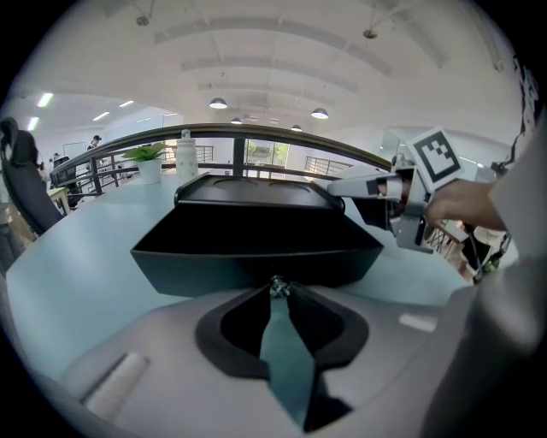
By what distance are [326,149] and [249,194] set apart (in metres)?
0.760

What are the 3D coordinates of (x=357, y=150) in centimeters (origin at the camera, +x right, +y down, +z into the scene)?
(55.1, -46.5, 73.1)

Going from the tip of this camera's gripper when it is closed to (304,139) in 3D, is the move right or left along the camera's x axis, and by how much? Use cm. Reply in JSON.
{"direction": "right", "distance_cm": 15.7}

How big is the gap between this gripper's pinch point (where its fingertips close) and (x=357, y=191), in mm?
147

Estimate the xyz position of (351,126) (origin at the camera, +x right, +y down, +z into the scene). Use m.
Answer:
(2.716, -3.334, 3.677)

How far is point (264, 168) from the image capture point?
757 millimetres

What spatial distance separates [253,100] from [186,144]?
6.069m

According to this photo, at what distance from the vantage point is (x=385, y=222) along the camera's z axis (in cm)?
17.7

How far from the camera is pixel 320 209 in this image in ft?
0.591

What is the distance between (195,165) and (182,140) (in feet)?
0.314

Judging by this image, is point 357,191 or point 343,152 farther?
point 343,152

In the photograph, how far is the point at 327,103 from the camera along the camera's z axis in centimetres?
395.6

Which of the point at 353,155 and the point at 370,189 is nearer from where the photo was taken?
the point at 370,189

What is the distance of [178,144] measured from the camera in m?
0.334

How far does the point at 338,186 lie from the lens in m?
0.180

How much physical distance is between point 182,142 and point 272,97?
5.893m

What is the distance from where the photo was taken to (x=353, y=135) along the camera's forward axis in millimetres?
3748

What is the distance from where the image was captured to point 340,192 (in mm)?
181

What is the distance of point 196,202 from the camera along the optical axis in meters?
0.149

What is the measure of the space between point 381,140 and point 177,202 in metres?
4.930

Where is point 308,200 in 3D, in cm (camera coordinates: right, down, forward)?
(4.9, -2.8, 19.3)

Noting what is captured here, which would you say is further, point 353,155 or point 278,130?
point 353,155

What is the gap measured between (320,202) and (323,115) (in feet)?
15.572

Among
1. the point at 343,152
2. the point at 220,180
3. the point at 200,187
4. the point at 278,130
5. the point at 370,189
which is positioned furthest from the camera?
the point at 343,152

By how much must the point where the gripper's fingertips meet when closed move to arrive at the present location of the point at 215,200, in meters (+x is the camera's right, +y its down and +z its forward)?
(-0.084, -0.076, 0.044)

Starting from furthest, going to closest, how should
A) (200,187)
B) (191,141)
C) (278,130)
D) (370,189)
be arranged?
(278,130) → (191,141) → (200,187) → (370,189)
